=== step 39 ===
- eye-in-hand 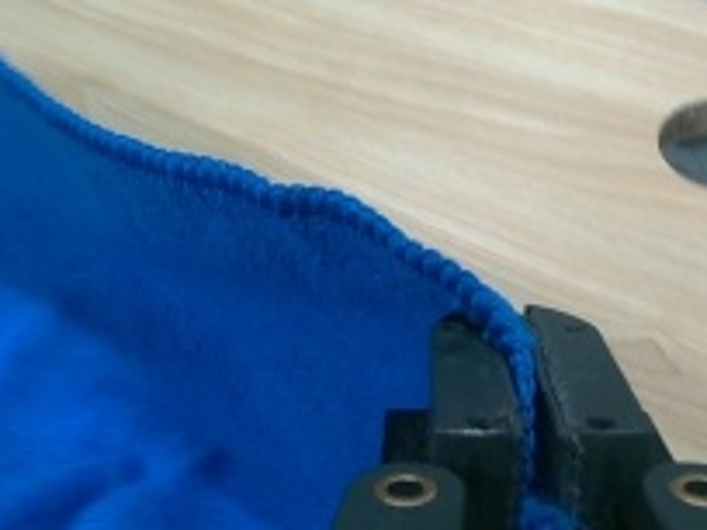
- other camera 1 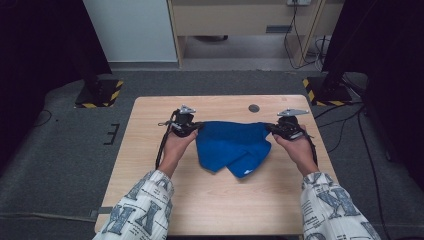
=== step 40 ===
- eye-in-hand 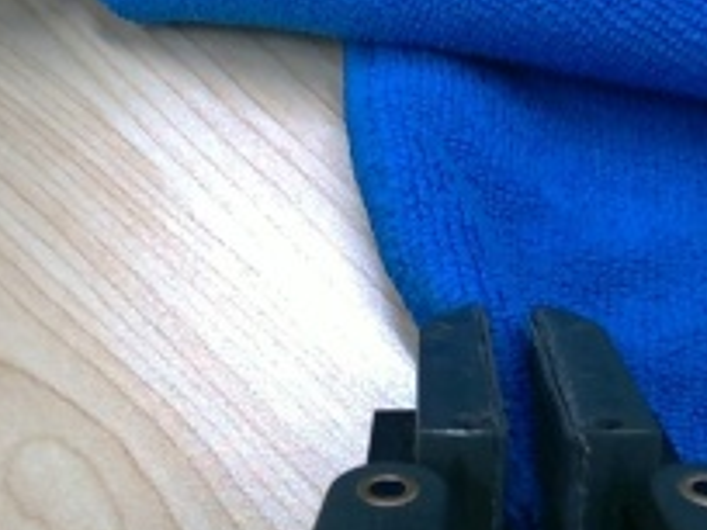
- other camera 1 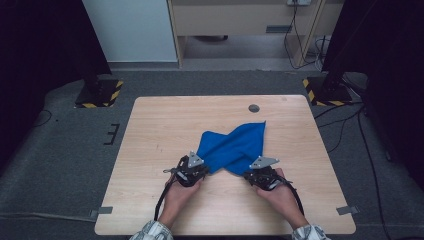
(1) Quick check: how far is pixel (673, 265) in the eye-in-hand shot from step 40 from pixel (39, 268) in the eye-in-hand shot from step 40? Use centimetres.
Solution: 11.0 centimeters
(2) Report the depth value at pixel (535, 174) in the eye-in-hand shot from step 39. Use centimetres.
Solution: 26.6 centimeters
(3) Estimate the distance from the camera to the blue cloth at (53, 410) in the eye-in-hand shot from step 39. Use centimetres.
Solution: 22.8 centimeters
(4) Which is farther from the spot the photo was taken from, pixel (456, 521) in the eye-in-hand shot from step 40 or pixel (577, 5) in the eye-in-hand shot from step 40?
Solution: pixel (577, 5) in the eye-in-hand shot from step 40
